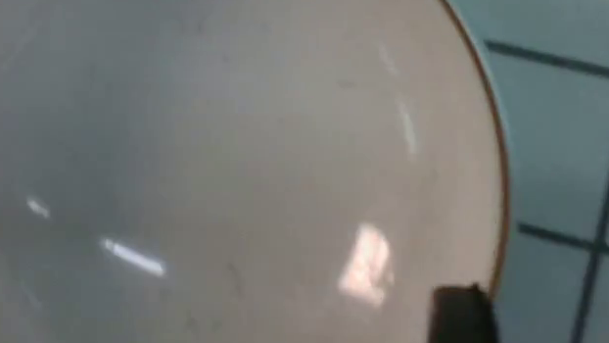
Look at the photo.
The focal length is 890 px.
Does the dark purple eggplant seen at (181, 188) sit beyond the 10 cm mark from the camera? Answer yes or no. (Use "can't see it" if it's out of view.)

can't see it

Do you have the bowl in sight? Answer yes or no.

Yes.

